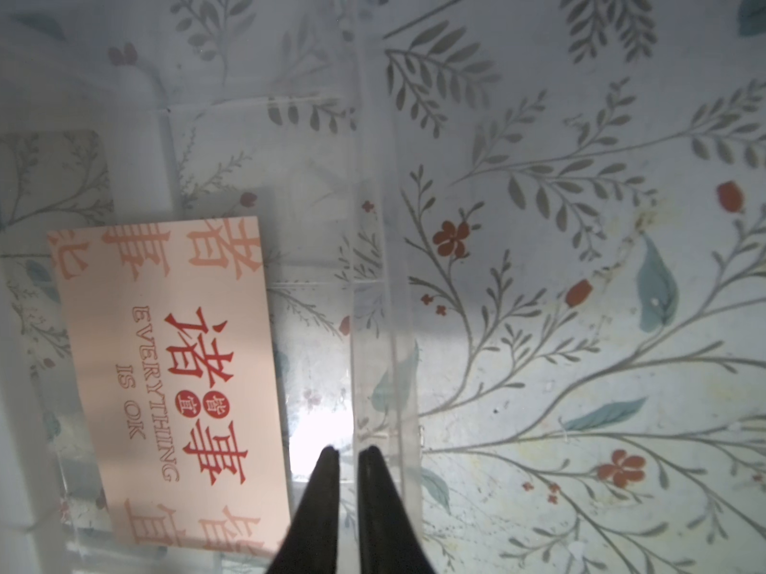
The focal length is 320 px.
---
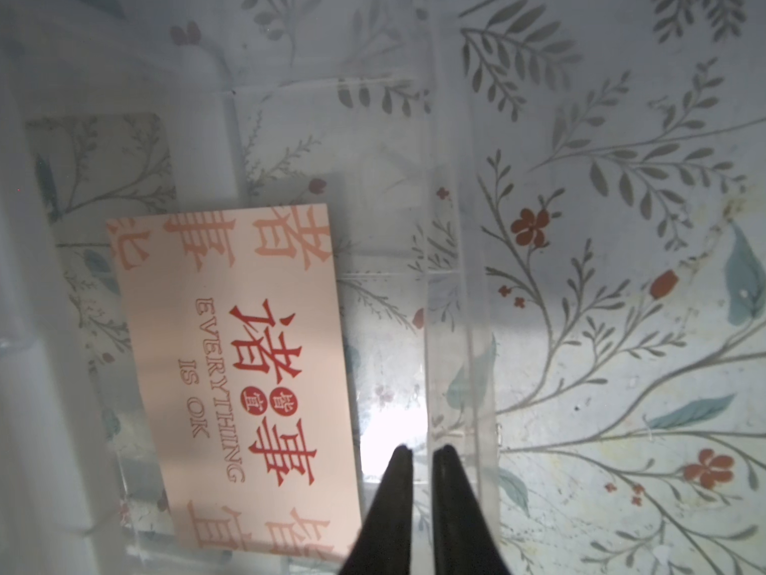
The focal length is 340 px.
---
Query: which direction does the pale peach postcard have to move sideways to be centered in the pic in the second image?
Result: Right
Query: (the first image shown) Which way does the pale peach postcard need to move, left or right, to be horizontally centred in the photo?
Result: Right
